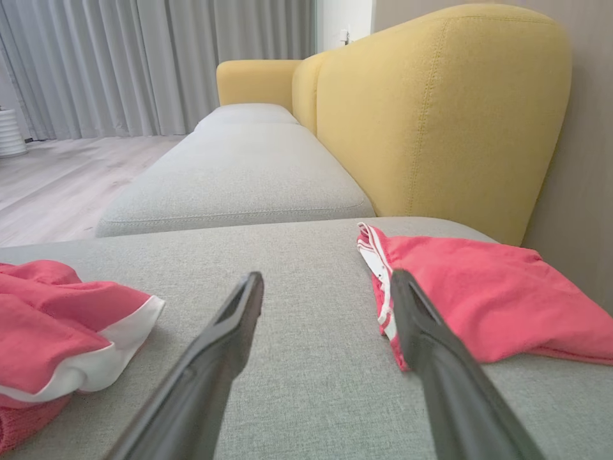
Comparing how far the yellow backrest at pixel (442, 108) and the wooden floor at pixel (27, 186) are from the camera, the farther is the wooden floor.
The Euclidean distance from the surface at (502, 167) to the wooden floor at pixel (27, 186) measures 97.9 in.
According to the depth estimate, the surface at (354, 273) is 12.7 in from the camera.
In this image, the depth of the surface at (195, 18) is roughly 124.5 in.
